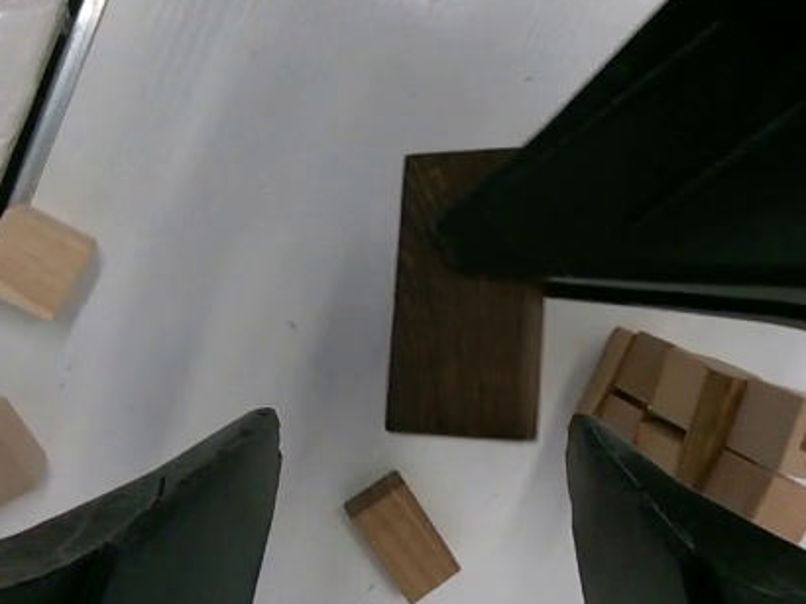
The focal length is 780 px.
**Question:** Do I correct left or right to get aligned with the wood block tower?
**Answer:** right

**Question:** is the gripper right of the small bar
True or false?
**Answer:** true

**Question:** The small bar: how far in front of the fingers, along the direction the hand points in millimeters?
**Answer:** ~75 mm

